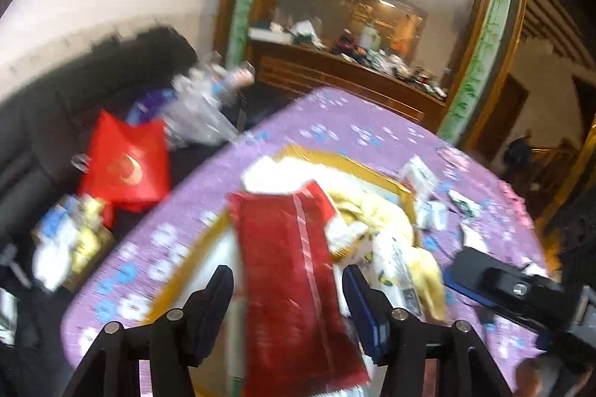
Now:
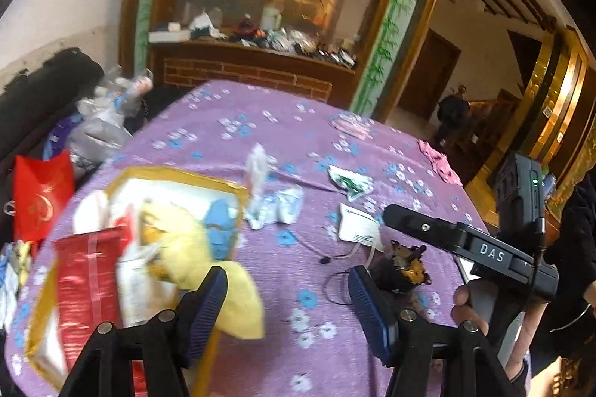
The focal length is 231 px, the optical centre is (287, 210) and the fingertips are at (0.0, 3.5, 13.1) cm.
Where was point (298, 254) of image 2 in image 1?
[441, 259]
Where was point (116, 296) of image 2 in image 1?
[330, 268]
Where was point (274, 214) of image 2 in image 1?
[424, 221]
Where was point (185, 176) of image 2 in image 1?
[356, 168]
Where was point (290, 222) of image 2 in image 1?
[437, 230]
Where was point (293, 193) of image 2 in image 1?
[437, 205]
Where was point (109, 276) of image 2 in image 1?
[320, 245]
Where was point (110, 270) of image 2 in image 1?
[320, 239]
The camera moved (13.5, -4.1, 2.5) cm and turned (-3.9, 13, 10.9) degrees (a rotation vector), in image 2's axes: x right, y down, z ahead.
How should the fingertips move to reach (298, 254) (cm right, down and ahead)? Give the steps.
Match in image 1: (441, 259)
Lens distortion: too large to triangulate
Depth: about 27.3 cm
Right of the camera = (x - centre x) * depth / focal length = (298 - 287) * 27.3 / 231 = 1.3 cm
Down from the camera = (y - centre y) * depth / focal length = (254 - 210) * 27.3 / 231 = 5.2 cm
From the fingertips = (right, down, depth) - fingertips = (1.3, 5.2, 27.3) - (0.0, 3.5, 13.1) = (1.3, 1.7, 14.2) cm
Between the fingers? no
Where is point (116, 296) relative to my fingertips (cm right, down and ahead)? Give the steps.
Match in image 1: (330, 268)
Lens distortion: too large to triangulate
Depth: about 13.5 cm
Right of the camera: about -13.5 cm
Down from the camera: about 6.8 cm
From the fingertips = (right, down, depth) - fingertips = (-13.5, 6.8, 13.5) - (0.0, 3.5, 13.1) = (-13.5, 3.3, 0.4) cm
Between the fingers? no
